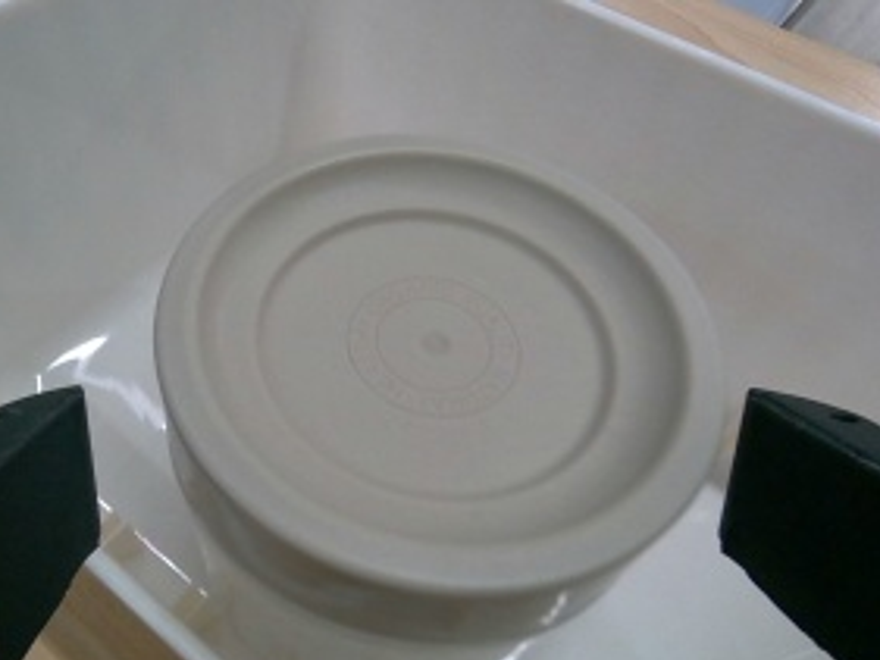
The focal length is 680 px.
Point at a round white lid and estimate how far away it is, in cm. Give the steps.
Position in the image: (436, 348)
Opposite edges: (165, 290), (715, 450)
Size in pixels = √((715 - 165)² + (450 - 290)²) = 573 px
Real size ≈ 7.6 cm
Distance = focal length · real size / size in pixels = 680 · 7.6 / 573 = 9.0 cm
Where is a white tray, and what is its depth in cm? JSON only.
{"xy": [51, 123], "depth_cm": 15.4}
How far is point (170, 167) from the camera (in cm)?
19.0
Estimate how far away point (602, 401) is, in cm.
9.5
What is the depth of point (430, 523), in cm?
8.2
